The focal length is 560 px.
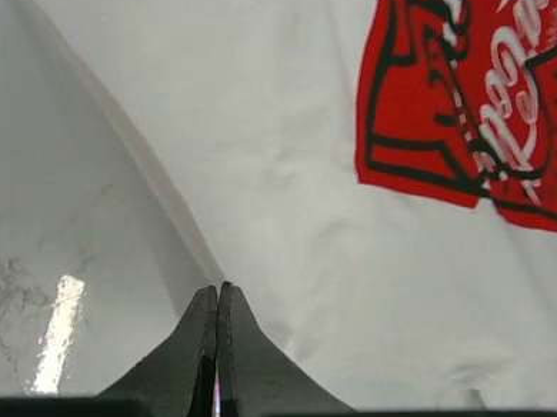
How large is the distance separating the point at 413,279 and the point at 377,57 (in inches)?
5.81

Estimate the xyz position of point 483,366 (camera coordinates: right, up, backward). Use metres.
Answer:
(0.159, -0.123, -0.446)

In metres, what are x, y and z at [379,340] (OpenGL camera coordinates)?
(0.066, -0.088, -0.374)

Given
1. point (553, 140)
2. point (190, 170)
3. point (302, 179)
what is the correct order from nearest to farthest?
1. point (190, 170)
2. point (302, 179)
3. point (553, 140)

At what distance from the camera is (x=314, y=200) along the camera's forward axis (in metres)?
0.330

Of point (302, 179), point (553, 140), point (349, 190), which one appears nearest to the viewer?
point (302, 179)

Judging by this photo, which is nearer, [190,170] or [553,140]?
[190,170]

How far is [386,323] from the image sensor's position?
14.82 inches

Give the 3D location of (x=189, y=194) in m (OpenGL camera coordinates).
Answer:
(-0.046, 0.007, -0.283)

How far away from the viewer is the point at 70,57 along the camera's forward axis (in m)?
0.242

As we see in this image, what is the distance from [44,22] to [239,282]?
0.528ft

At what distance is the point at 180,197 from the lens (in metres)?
0.280

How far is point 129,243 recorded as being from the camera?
0.873ft

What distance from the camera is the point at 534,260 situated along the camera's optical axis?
472 millimetres

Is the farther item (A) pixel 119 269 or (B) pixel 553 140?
(B) pixel 553 140

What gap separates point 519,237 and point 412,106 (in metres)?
0.161

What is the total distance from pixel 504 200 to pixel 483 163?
0.040 metres

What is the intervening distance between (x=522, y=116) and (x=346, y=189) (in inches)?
7.10

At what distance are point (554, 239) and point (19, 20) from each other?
1.434ft

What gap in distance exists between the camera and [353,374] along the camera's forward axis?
14.34 inches

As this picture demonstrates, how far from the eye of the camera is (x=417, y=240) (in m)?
0.386

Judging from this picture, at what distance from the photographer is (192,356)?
94 mm
